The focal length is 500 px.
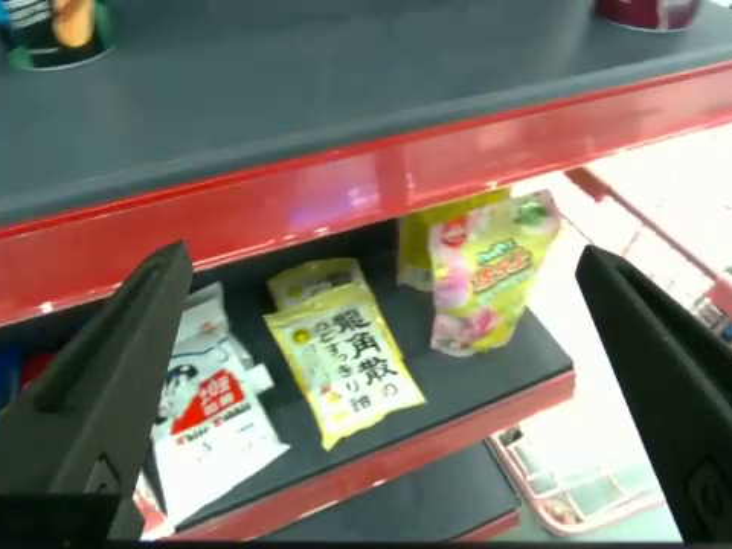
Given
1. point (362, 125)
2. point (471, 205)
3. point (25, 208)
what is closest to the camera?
point (25, 208)

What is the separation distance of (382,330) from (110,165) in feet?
1.490

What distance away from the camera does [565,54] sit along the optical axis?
30.8 cm

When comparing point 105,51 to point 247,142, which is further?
point 105,51

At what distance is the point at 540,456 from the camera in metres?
1.030

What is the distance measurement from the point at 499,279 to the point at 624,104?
30.5cm

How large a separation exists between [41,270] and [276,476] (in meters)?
0.391

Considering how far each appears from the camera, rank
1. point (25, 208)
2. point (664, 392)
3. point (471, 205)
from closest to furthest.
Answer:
point (664, 392)
point (25, 208)
point (471, 205)

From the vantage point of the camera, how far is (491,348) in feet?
2.141

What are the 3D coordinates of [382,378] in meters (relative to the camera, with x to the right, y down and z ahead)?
(0.016, 0.125, 0.598)

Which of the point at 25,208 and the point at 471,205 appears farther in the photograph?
the point at 471,205

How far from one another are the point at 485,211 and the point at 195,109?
1.224 feet

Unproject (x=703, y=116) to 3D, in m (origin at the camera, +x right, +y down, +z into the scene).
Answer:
(0.211, -0.099, 0.326)

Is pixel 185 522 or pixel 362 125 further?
pixel 185 522

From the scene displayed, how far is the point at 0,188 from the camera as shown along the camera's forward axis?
21.4 centimetres

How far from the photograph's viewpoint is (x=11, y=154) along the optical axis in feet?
0.767

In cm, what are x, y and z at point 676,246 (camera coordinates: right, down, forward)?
(30.5, -2.8, 51.1)

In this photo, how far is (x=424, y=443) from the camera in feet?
1.897

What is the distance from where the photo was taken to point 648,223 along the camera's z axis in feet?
1.736

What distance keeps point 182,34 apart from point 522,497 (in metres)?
0.912

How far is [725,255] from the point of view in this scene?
51.1 centimetres

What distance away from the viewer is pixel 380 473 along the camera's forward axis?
574 mm

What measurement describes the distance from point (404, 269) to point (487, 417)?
220 millimetres
